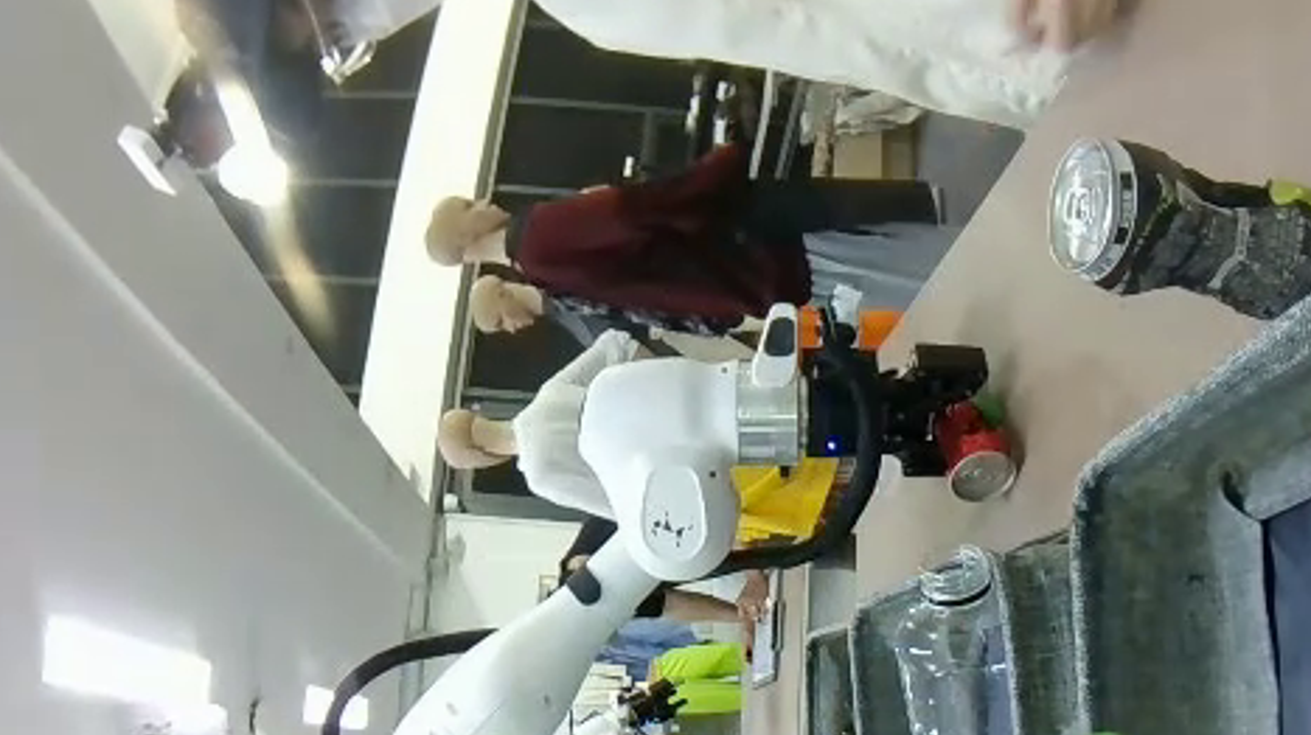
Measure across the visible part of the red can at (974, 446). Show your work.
Actual span ≈ 7.8 cm
Opposite edges: (962, 402), (989, 496)
Apparent span = √((989 − 962)² + (496 − 402)²) = 98 px
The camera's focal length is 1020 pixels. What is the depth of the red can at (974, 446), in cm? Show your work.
Distance = focal length × actual span / apparent span = 1020 × 7.8 / 98 = 81.2 cm
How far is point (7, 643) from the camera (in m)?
1.868
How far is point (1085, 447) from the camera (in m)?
0.648
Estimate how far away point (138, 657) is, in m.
2.486
